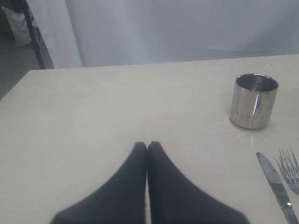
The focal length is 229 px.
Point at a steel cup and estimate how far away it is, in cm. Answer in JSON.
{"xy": [253, 100], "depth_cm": 37.6}
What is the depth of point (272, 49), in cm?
83.2
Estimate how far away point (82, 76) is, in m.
0.646
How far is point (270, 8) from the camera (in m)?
0.762
